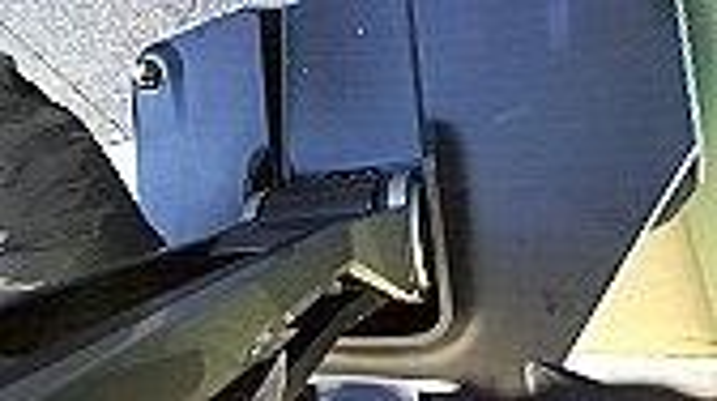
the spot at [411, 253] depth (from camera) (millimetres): 330
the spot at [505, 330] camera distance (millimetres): 376
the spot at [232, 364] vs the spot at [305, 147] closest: spot at [232, 364]
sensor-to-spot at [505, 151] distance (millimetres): 380
